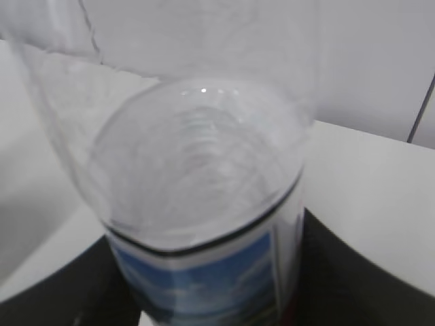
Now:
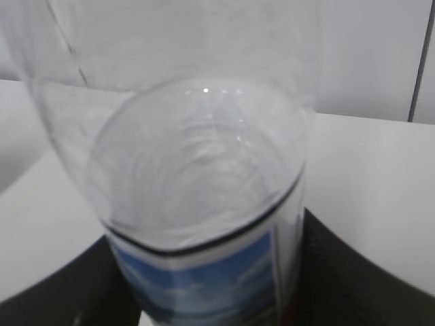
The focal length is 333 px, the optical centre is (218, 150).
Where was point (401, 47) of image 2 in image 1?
[412, 75]
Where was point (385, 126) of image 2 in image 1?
[385, 145]
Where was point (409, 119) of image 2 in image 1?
[408, 141]
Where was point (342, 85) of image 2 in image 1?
[352, 100]
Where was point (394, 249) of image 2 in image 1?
[380, 259]
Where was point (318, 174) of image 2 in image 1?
[319, 181]
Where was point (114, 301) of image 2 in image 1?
on the gripper
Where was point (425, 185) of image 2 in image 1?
[414, 205]
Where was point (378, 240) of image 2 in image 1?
[367, 250]
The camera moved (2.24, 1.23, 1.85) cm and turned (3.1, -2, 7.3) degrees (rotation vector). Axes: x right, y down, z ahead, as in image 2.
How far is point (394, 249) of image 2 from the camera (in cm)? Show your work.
In image 1: (380, 259)
Lens distortion: small
With the camera's turn undone = (380, 259) rotated by (-3.1, 2, -7.3) degrees = (412, 258)
Shift in x = 412 - 394 = 18 px
Pixels from centre = 412 - 218 = 194 px
Depth = (focal length * move right - pixels from centre * move ahead) / shift = (333 * 2.24 - 194 * 1.85) / 18 = (745.92 - 358.9) / 18 = 387.02 / 18 = 21.5 cm
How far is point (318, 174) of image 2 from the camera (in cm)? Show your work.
In image 1: (319, 181)
Lens distortion: small
With the camera's turn undone = (319, 181) rotated by (-3.1, 2, -7.3) degrees = (337, 186)
Shift in x = 337 - 318 = 19 px
Pixels from centre = 337 - 218 = 119 px
Depth = (focal length * move right - pixels from centre * move ahead) / shift = (333 * 2.24 - 119 * 1.85) / 19 = (745.92 - 220.15) / 19 = 525.77 / 19 = 27.7 cm
